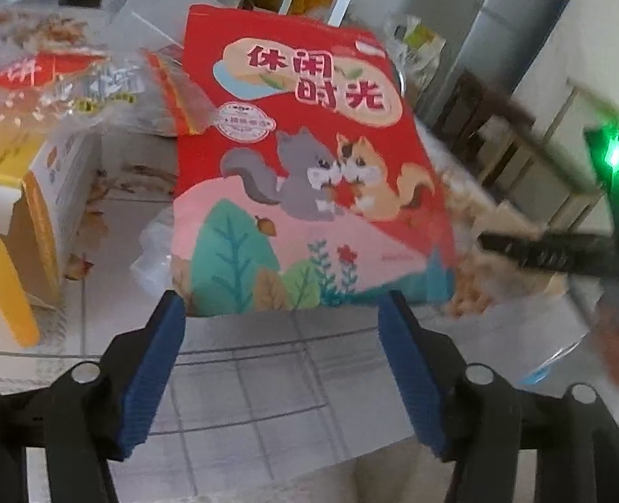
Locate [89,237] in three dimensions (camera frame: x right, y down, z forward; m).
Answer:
(-0.115, -0.005, 0.178)

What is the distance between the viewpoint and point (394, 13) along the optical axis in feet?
6.414

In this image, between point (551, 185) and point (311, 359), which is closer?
point (311, 359)

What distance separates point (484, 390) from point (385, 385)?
0.126m

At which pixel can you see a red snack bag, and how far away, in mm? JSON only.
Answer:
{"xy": [308, 161], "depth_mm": 172}

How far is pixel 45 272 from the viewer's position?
12.6 centimetres

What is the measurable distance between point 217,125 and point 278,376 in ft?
0.389

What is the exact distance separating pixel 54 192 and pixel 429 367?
0.469ft

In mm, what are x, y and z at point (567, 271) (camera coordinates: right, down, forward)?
(178, 20, 221)

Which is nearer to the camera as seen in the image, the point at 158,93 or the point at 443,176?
the point at 158,93

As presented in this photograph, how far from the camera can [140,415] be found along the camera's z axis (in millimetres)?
73

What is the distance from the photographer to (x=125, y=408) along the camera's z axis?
68 millimetres

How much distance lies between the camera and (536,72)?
158.3cm

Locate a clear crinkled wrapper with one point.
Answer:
[41,99]

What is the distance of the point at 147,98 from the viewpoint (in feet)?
0.429

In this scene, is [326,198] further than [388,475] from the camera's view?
No

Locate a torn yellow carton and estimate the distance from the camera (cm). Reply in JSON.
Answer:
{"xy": [23, 217], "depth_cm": 10.4}

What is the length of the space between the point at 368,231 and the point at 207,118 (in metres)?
0.084

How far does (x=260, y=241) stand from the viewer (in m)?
0.146

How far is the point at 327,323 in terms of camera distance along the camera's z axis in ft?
0.667
